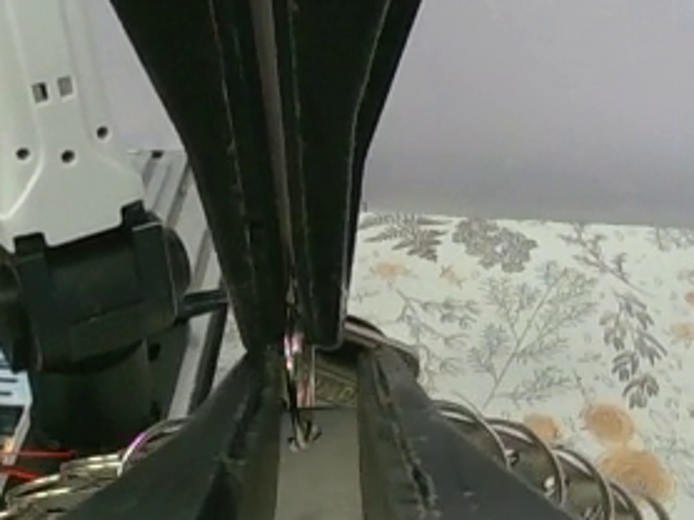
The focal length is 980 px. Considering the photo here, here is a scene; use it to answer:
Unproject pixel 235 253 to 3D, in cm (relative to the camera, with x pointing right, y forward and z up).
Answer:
(-1.5, 13.6, 0.1)

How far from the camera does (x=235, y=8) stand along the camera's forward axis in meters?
0.113

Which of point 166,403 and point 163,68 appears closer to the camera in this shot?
point 163,68

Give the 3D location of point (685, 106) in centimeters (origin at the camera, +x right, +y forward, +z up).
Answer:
(25.2, 73.2, 11.5)

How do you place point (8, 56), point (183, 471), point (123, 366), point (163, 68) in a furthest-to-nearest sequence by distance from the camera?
point (123, 366), point (8, 56), point (163, 68), point (183, 471)

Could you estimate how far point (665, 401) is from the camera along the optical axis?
56.6 centimetres

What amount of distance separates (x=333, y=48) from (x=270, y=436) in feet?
0.152

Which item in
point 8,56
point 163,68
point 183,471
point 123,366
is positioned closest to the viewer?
point 183,471

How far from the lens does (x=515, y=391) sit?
57.0cm

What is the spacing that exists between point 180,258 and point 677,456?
0.941 feet

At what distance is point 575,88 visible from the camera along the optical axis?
72.8 cm

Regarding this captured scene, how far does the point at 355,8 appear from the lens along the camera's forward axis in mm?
112

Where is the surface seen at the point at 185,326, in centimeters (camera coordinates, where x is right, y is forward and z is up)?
(-9.8, 59.4, -4.0)

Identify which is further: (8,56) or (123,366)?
(123,366)

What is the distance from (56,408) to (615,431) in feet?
0.988

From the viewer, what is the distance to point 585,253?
68.3 centimetres

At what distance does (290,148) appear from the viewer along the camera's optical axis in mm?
126

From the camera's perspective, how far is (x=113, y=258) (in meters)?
0.437

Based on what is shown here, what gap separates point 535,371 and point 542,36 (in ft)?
0.850

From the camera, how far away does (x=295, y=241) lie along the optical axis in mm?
136

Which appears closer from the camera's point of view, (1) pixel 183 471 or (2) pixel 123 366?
(1) pixel 183 471

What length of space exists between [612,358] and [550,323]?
0.149ft

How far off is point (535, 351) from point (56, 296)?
0.301 m
